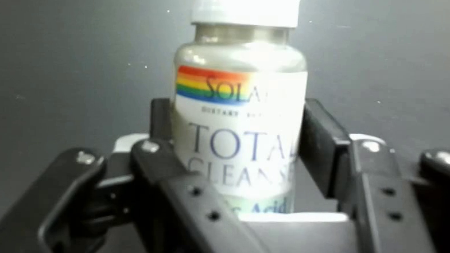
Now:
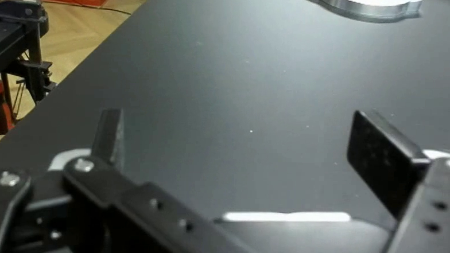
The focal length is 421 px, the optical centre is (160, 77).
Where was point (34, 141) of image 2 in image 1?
out of view
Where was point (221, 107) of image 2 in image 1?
out of view
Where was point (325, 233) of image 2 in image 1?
on the gripper
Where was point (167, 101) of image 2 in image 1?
out of view
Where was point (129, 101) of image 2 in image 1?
out of view
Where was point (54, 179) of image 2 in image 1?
on the gripper
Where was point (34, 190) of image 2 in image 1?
on the gripper
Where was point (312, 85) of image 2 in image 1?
out of view
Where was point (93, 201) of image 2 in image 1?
on the gripper
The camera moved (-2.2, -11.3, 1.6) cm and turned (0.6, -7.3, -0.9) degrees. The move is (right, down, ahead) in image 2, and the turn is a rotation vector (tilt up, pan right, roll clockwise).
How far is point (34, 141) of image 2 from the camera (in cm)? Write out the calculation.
In image 1: out of view, so can't triangulate
Depth by eye ~ 37.1 cm
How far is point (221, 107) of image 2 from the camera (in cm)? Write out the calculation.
In image 1: out of view, so can't triangulate
Depth by eye ~ 43.3 cm
